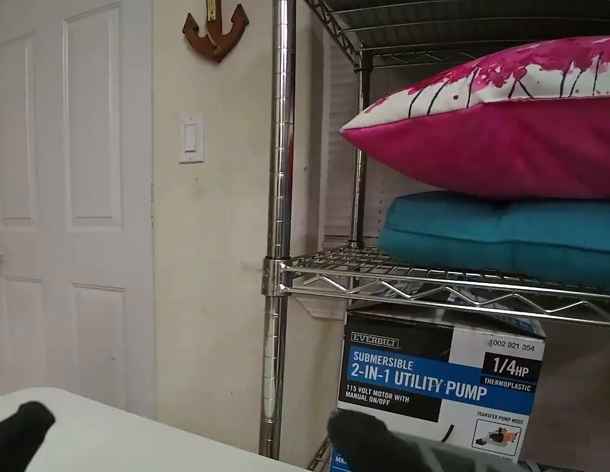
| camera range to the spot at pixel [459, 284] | 435 millimeters |
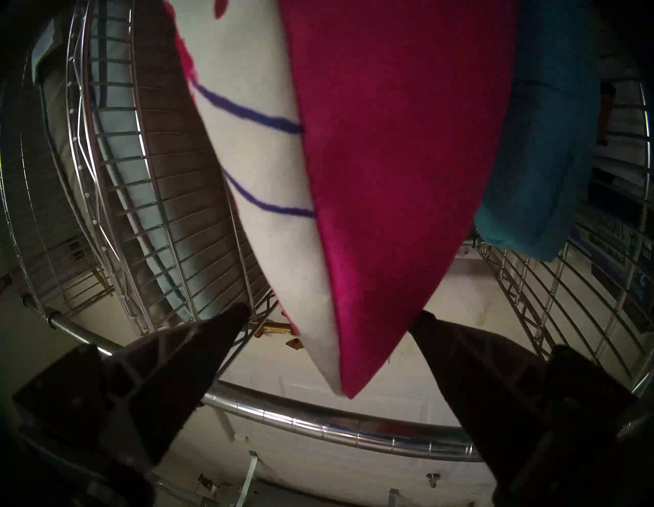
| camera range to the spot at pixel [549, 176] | 151 millimeters |
